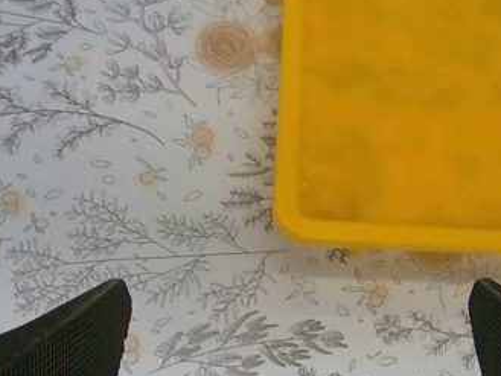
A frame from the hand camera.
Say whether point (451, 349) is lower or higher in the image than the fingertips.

In the image, point (451, 349) appears lower than the fingertips.

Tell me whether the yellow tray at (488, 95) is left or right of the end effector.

Right for the yellow tray.

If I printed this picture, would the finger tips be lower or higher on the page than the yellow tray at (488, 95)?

The finger tips are lower in the picture.

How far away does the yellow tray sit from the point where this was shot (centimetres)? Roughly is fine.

Roughly 40 cm.

